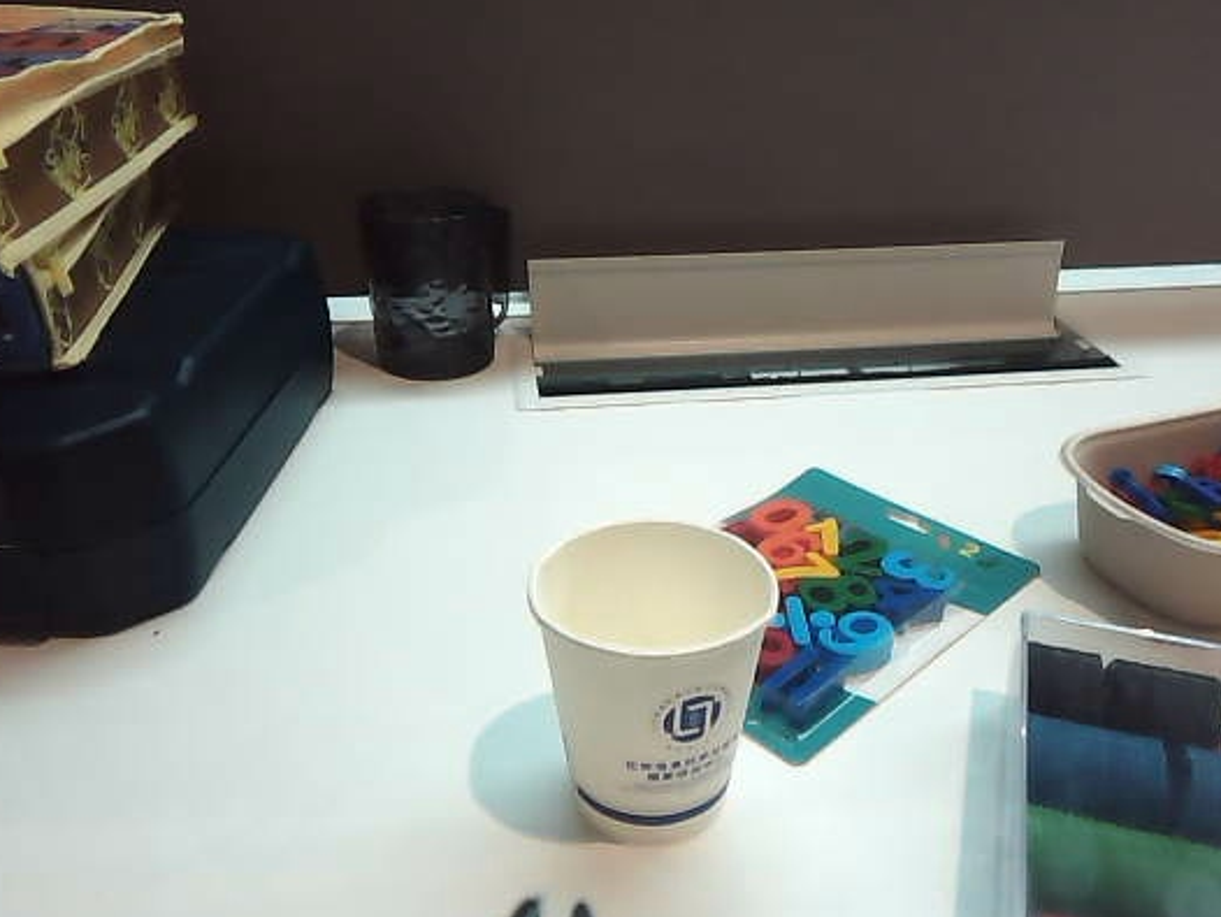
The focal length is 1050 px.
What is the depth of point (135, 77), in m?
0.518
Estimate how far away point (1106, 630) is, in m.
0.376
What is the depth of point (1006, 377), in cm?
66.2
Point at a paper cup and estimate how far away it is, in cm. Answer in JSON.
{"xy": [653, 674], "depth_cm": 29.2}
